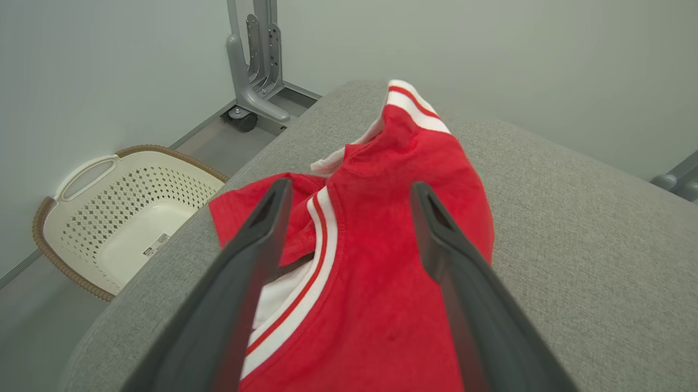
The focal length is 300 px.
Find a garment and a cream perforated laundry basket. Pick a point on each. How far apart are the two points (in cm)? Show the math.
Garment: at (373, 232), depth ≈ 17.0 cm
Cream perforated laundry basket: at (118, 220), depth ≈ 53.4 cm
Offset across the image ≈ 43.3 cm
Depth offset = 53.4 - 17.0 = 36.4 cm
Straight-line distance = sqrt(offset across the image^2 + depth offset^2) = sqrt(43.3^2 + 36.4^2) = 56.6 cm
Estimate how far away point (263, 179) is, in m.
0.267
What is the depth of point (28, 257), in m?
0.438
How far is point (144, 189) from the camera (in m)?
0.554
